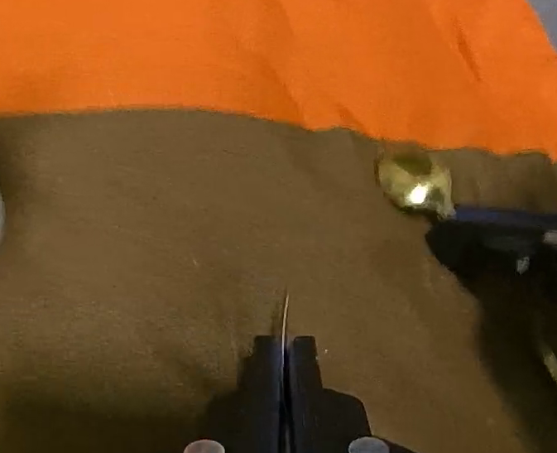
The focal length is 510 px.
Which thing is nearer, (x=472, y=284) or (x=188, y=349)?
(x=188, y=349)

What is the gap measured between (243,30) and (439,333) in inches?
5.60

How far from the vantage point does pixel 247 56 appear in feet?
0.64

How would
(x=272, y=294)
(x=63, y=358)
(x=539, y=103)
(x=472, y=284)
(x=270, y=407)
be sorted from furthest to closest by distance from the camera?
(x=539, y=103), (x=472, y=284), (x=272, y=294), (x=63, y=358), (x=270, y=407)

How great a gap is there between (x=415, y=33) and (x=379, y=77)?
0.05m

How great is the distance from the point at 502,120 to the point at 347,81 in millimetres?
89

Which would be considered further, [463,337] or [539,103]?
[539,103]

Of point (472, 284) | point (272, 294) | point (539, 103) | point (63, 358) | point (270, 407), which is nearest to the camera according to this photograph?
point (270, 407)

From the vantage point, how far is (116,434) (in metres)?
0.12

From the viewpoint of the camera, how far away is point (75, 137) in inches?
6.14

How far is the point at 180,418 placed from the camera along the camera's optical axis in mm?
123

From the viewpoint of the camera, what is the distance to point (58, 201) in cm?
14.5

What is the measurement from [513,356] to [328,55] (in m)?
0.14

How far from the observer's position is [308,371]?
104 mm

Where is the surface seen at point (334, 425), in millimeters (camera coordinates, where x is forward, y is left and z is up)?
(87, -10, -36)

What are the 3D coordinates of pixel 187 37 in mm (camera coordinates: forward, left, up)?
(190, 36, 75)

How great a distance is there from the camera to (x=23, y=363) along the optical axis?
0.12 m

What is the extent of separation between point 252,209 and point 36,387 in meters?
0.09

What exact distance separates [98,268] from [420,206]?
0.11 metres

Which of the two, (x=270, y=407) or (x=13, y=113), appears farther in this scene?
(x=13, y=113)

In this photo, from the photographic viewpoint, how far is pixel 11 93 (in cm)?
15.5

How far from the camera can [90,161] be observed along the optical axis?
6.07 inches

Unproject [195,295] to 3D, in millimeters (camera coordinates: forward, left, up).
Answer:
(143, 24, -20)
